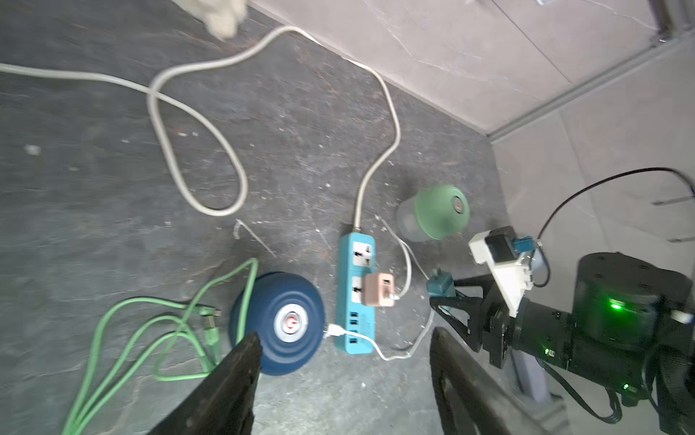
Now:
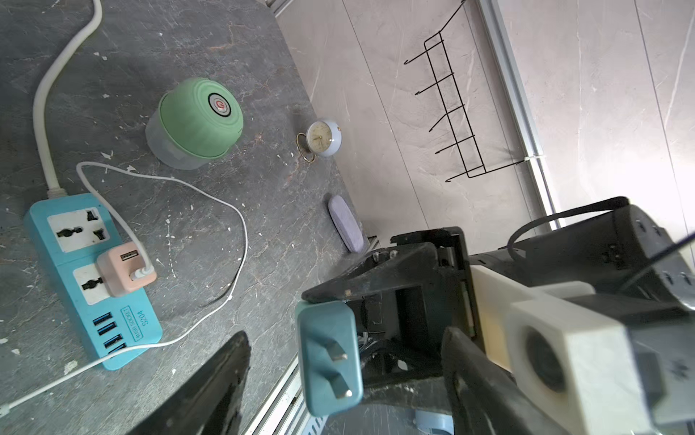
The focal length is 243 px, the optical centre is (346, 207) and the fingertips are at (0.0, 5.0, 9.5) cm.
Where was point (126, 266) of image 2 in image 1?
[383, 288]
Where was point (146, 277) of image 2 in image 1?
[391, 301]
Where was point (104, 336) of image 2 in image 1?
[351, 326]
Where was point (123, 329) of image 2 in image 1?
[359, 328]
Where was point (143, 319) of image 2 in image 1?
[368, 329]
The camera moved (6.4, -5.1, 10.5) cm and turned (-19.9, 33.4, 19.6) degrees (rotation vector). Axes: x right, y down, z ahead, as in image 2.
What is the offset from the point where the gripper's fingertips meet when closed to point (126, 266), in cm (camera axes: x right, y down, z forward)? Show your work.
Same point in image 1: (383, 288)
Lens distortion: small
Corrected for the turn = (383, 288) rotated by (19.9, -33.4, -19.6) degrees = (249, 210)
Parallax in x = 249 - 126 = 123 px
Pixels from centre = 249 - 346 = -97 px
Depth = (focal length * move right - pixels from centre * move ahead) / parallax = (243 * 6.4 - (-97) * 10.5) / 123 = (1555.2 - (-1018.5)) / 123 = 2573.7 / 123 = 20.9 cm
Right of the camera: about -19.0 cm
Down from the camera: about 4.8 cm
From the fingertips = (right, down, depth) - fingertips = (-19.0, 4.8, 20.9) - (0.0, 5.0, 9.5) = (-19.0, -0.2, 11.4) cm
Is that point where the fingertips would close? no
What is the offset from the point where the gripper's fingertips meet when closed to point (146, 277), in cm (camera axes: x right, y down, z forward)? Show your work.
Same point in image 1: (391, 301)
Lens distortion: small
Corrected for the turn = (391, 301) rotated by (19.9, -33.4, -19.6) degrees = (261, 218)
Parallax in x = 261 - 146 = 115 px
Pixels from centre = 261 - 346 = -85 px
Depth = (focal length * move right - pixels from centre * move ahead) / parallax = (243 * 6.4 - (-85) * 10.5) / 115 = (1555.2 - (-892.5)) / 115 = 2447.7 / 115 = 21.3 cm
Right of the camera: about -17.6 cm
Down from the camera: about 5.8 cm
From the fingertips = (right, down, depth) - fingertips = (-17.6, 5.8, 21.3) - (0.0, 5.0, 9.5) = (-17.6, 0.8, 11.8) cm
Is that point where the fingertips would close? no
